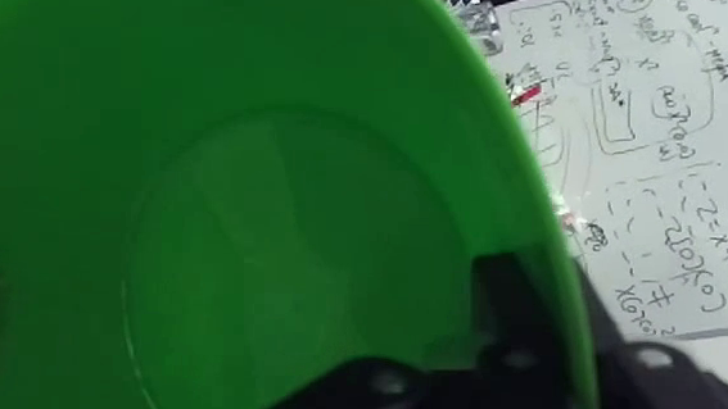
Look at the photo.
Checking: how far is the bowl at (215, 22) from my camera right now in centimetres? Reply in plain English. That's 18.3 centimetres.
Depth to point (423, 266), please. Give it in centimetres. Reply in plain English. About 19.5 centimetres from the camera.
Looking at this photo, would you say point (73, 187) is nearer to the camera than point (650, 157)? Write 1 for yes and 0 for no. 1
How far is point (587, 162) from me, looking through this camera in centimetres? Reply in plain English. I'd say 167.2 centimetres.
